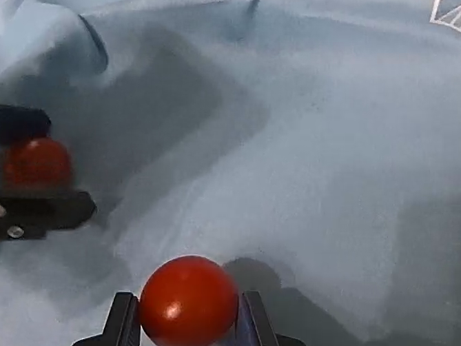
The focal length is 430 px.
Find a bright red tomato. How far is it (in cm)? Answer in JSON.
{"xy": [187, 302], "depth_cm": 11.1}
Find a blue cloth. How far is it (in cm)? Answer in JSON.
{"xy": [336, 50], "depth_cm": 17.2}
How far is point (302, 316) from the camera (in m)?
0.13
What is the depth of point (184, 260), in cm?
12.2
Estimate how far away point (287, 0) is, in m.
0.18
